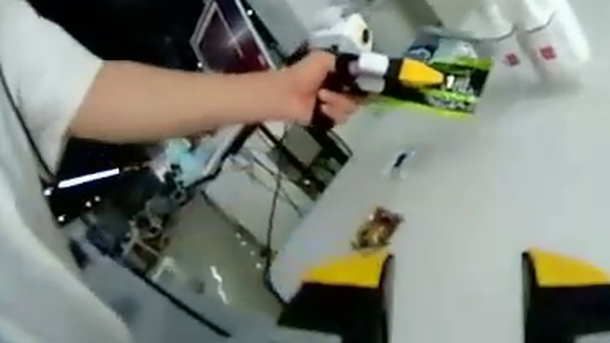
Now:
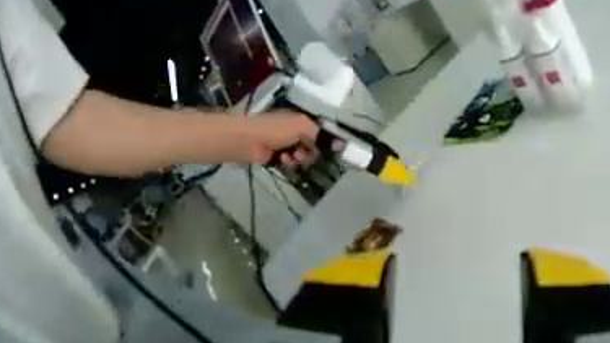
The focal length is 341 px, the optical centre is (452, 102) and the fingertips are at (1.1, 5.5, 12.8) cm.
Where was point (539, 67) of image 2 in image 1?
[532, 43]
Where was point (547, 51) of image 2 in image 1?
[540, 26]
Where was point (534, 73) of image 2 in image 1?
[528, 50]
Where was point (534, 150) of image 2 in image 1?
[532, 128]
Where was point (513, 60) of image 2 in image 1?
[505, 38]
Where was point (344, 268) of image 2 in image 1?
[342, 268]
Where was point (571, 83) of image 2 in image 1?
[567, 58]
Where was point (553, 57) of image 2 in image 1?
[547, 32]
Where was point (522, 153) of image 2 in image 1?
[521, 132]
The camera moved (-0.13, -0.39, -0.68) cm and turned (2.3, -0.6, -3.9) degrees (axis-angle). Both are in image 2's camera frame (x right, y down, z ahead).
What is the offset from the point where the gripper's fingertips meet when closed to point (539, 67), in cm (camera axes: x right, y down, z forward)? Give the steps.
Same point in image 1: (532, 43)
Lens distortion: small
With the camera's turn undone = (532, 43) rotated by (-2.3, 0.6, 3.9) degrees = (539, 63)
Shift in y = 63 - 67 = -4 px, too small to triangulate
Depth ~ 35.1 cm
Right of the camera ~ 9.2 cm
Down from the camera ~ -3.7 cm
Offset = (right, down, depth) - fingertips = (9.2, -3.7, 35.1) - (1.1, 5.5, 12.8) = (8.1, -9.2, 22.3) cm
Would the fingertips close on that exact spot? no
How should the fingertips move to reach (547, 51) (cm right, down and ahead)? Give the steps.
Same point in image 1: (540, 26)
Lens distortion: small
With the camera's turn undone = (540, 26) rotated by (-2.3, 0.6, 3.9) degrees = (548, 46)
Shift in y = 46 - 51 = -5 px, too small to triangulate
Depth ~ 33.5 cm
Right of the camera ~ 9.6 cm
Down from the camera ~ -5.2 cm
Offset = (right, down, depth) - fingertips = (9.6, -5.2, 33.5) - (1.1, 5.5, 12.8) = (8.5, -10.7, 20.7) cm
Would the fingertips close on that exact spot? no
